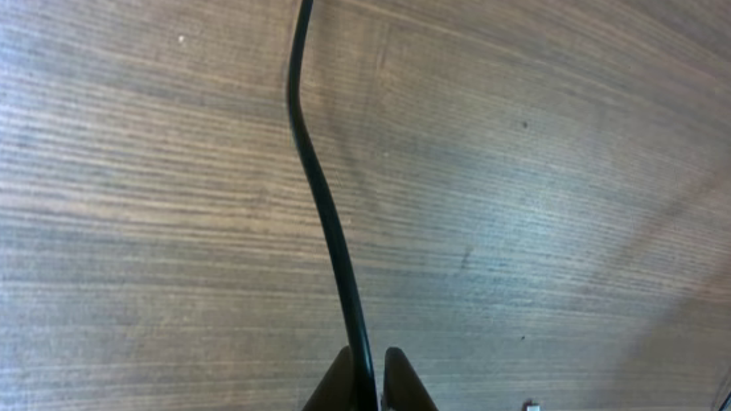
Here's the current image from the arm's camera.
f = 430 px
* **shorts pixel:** No shorts in this image.
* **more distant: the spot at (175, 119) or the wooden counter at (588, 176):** The wooden counter at (588, 176).
